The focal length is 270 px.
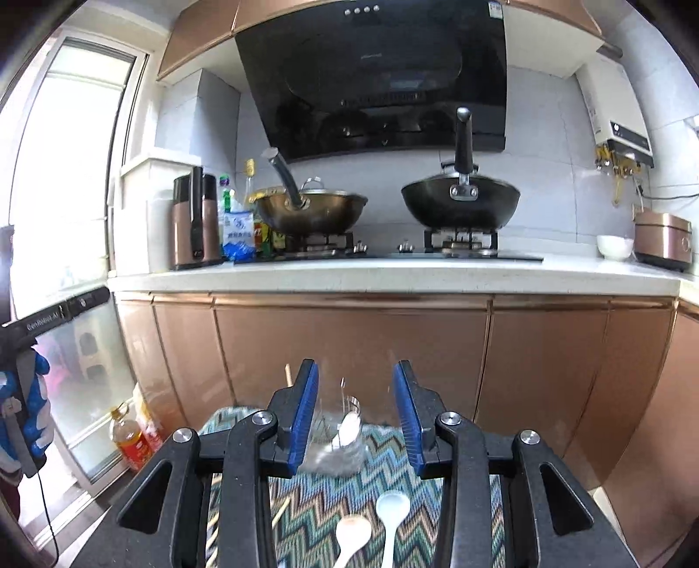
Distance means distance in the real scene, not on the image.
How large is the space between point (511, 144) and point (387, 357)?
937 mm

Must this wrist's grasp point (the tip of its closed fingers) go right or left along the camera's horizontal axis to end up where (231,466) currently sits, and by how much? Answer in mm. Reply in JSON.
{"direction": "left", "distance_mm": 33}

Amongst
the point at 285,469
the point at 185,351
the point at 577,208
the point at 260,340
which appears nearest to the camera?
the point at 285,469

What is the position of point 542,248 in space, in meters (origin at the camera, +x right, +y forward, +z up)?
(0.724, 0.855, 0.190)

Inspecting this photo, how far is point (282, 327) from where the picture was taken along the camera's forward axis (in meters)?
0.511

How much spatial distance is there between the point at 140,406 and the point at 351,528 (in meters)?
0.998

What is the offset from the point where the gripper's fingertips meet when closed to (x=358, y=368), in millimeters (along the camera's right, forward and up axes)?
(3, 369, -96)

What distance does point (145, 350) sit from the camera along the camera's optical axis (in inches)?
25.97

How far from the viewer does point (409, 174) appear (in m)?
0.910

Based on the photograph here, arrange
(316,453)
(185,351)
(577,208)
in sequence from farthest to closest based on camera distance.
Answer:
1. (577,208)
2. (185,351)
3. (316,453)

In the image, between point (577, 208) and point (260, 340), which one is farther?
point (577, 208)

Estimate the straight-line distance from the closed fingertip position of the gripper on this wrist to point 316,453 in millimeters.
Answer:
337

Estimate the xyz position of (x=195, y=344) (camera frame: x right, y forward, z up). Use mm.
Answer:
(-402, 585, -117)

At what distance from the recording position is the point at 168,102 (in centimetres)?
70.6

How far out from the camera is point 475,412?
1.546 ft

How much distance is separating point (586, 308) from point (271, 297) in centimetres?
61.1

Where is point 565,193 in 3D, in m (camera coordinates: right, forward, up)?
(0.836, 0.776, 0.418)

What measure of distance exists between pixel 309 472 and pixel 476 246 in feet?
2.136

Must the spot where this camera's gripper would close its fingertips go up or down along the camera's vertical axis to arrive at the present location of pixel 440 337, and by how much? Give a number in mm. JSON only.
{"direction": "down", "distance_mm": 32}

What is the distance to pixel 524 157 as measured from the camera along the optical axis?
2.585 feet

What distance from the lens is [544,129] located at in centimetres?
73.0

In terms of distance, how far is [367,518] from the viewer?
29.7cm

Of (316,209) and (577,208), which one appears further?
(577,208)

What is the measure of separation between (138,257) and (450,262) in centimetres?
79.1

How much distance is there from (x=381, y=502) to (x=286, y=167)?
22.93 inches

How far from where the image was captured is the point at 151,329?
0.623 metres
